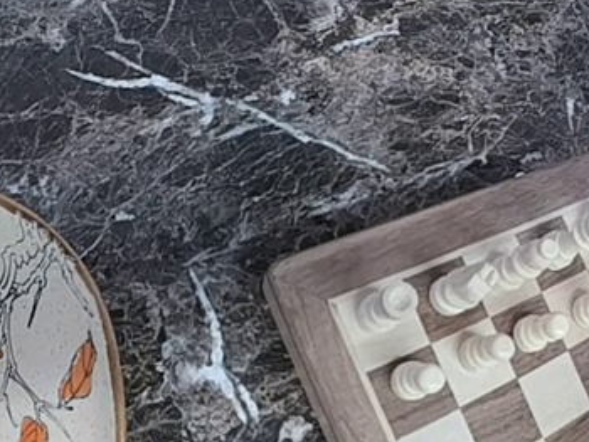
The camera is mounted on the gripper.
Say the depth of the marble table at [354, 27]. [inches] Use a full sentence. From the lens, the marble table at [354, 27] is about 12.2 in away.
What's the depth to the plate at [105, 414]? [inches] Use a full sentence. The distance between the lens and the plate at [105, 414] is 8.1 in.
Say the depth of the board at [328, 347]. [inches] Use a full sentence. Along the camera's viewing axis, the board at [328, 347] is 8.9 in out.
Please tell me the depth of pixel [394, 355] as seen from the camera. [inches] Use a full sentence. From the viewpoint of this photo, pixel [394, 355] is 9.0 in away.
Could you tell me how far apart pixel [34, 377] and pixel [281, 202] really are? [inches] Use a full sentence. The distance separating pixel [34, 377] and pixel [281, 202] is roughly 5.4 in.
